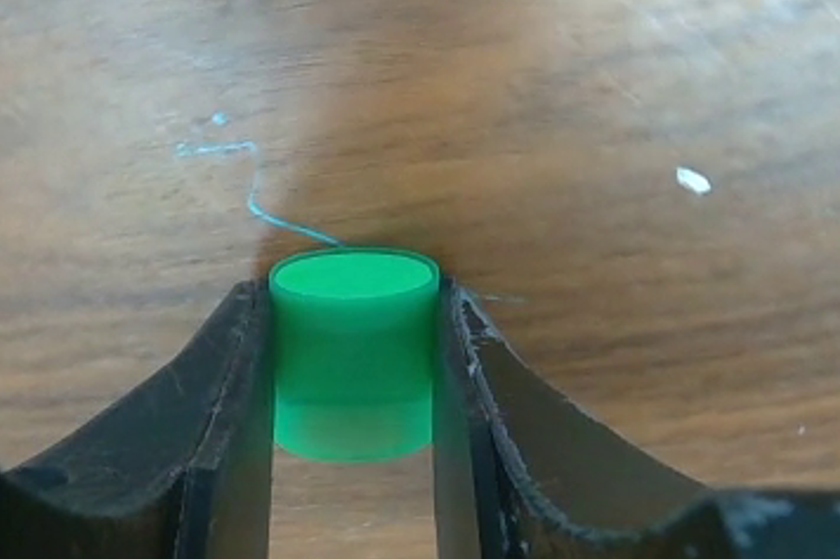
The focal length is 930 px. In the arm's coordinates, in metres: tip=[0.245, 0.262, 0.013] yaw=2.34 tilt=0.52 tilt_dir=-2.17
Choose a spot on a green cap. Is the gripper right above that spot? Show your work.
Green cap: pixel (357, 331)
Going straight down, the gripper lands at: (354, 305)
Offset right in the image: about 0.003 m
Offset up in the image: about 0.004 m
Image right, in the arm's axes = (cos(yaw), sin(yaw)) = (cos(2.34), sin(2.34)) = (-0.696, 0.718)
Image up, in the arm's axes = (-sin(yaw), cos(yaw)) = (-0.718, -0.696)
Move = offset right * image right + offset up * image up = 0.003 * (-0.696, 0.718) + 0.004 * (-0.718, -0.696) = (-0.005, -0.001) m
New position = tip + move = (0.245, 0.262) + (-0.005, -0.001) = (0.240, 0.261) m
Distance to move = sqrt((-0.005)^2 + (-0.001)^2) = 0.005 m
Lined up (within 0.02 m)? 0.005 < 0.02, so yes
